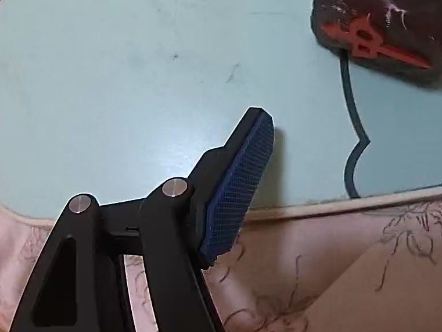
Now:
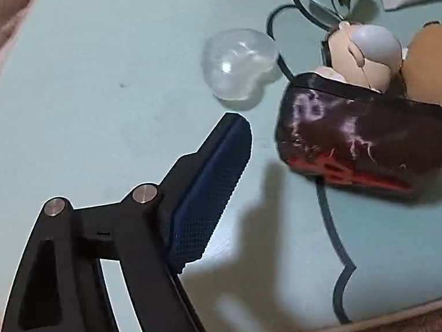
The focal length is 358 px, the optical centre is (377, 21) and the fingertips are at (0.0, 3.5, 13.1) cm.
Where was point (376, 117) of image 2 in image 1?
out of view
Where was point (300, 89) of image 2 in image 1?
out of view
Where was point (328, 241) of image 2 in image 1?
[347, 114]
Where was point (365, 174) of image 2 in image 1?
[392, 45]
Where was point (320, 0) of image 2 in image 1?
out of view
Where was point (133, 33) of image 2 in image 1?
out of view
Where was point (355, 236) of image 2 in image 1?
[371, 113]
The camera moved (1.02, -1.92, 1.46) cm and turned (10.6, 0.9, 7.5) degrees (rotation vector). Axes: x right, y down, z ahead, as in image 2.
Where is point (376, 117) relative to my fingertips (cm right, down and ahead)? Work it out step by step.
Match in image 1: out of view, so can't triangulate
Depth by eye ≈ 11.3 cm
Right of the camera = (x - centre x) · depth / focal length = (376 - 377) · 11.3 / 358 = 0.0 cm
Down from the camera = (y - centre y) · depth / focal length = (117 - 21) · 11.3 / 358 = 3.0 cm
Offset = (right, down, depth) - fingertips = (0.0, 3.0, 11.3) - (0.0, 3.5, 13.1) = (0.0, -0.5, -1.8) cm
Between the fingers? yes
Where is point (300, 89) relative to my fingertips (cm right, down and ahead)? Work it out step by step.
Match in image 1: out of view, so can't triangulate
Depth by eye ≈ 11.8 cm
Right of the camera = (x - centre x) · depth / focal length = (300 - 377) · 11.8 / 358 = -2.5 cm
Down from the camera = (y - centre y) · depth / focal length = (89 - 21) · 11.8 / 358 = 2.2 cm
Offset = (right, down, depth) - fingertips = (-2.5, 2.2, 11.8) - (0.0, 3.5, 13.1) = (-2.5, -1.3, -1.3) cm
Between the fingers? maybe
